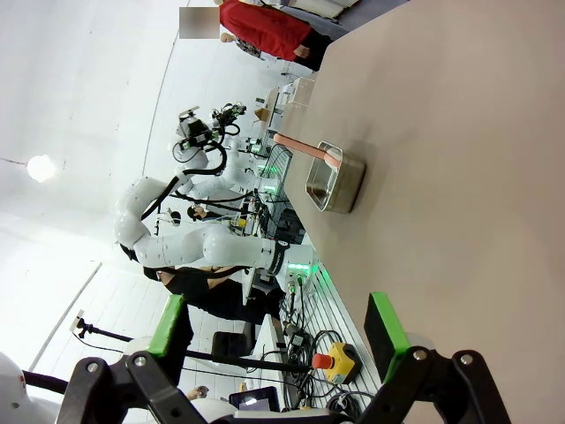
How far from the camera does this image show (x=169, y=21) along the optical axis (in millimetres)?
3580

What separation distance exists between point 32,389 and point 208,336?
2093 millimetres

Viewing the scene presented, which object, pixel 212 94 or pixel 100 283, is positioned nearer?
pixel 100 283

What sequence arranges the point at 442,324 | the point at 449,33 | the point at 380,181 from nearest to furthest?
the point at 442,324 → the point at 449,33 → the point at 380,181

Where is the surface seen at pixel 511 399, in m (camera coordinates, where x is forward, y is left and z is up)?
(0.194, -0.197, -0.157)

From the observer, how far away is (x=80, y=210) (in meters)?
4.329

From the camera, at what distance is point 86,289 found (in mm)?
3174

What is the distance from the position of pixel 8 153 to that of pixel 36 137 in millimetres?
622

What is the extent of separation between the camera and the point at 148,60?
146.94 inches

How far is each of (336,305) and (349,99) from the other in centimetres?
56.7

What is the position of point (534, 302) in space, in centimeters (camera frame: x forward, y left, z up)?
(20.8, -21.4, -7.2)

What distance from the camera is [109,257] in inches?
154.84

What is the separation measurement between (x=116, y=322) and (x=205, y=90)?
10.336ft

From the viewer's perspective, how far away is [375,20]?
685 millimetres

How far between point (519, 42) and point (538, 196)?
185 mm

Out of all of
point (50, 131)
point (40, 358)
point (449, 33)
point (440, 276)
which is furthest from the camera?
point (50, 131)

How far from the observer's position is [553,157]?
0.695 feet

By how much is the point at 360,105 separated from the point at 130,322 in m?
3.301

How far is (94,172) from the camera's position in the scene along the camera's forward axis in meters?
4.141

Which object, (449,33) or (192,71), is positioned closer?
(449,33)

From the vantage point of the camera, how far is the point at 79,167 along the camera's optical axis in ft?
13.283

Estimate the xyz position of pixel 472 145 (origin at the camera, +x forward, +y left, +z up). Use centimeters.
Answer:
(32.6, -22.2, 8.5)

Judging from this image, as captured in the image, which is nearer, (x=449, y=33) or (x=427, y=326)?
(x=427, y=326)
